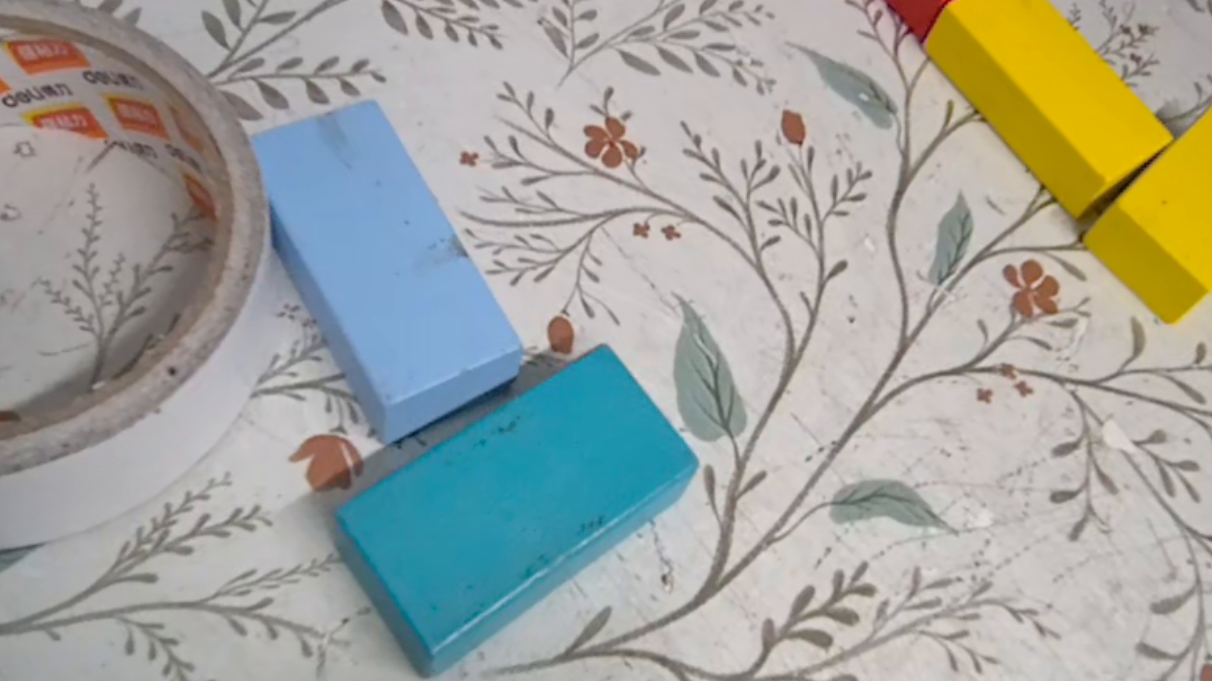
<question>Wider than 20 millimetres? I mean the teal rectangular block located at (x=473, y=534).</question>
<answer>yes</answer>
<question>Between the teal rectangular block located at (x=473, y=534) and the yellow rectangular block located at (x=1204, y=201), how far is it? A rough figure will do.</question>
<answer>199 millimetres</answer>
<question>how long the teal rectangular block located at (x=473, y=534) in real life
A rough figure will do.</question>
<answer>60 millimetres</answer>
